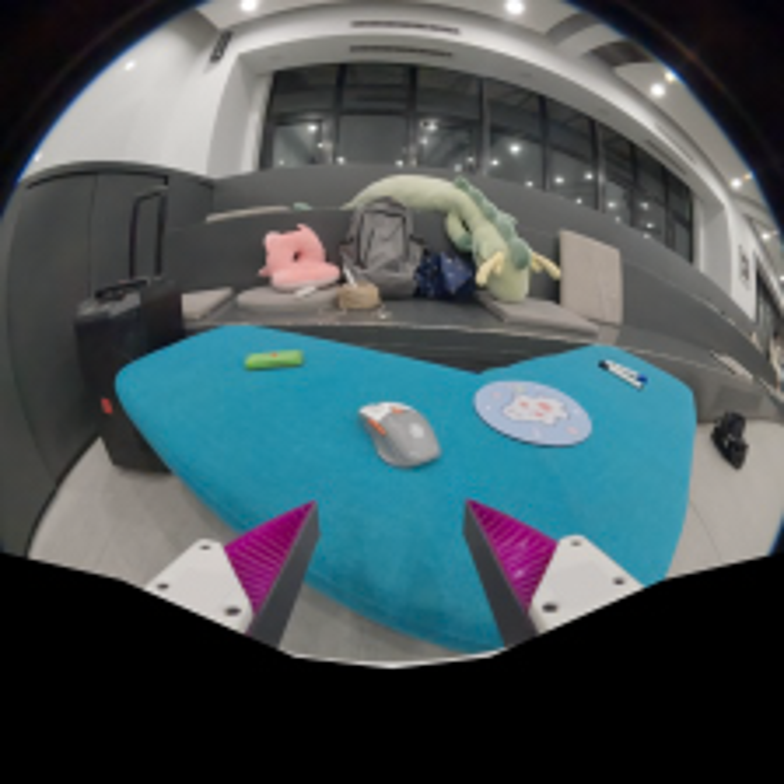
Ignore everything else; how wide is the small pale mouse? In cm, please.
roughly 6.5 cm
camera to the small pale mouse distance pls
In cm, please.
roughly 33.7 cm
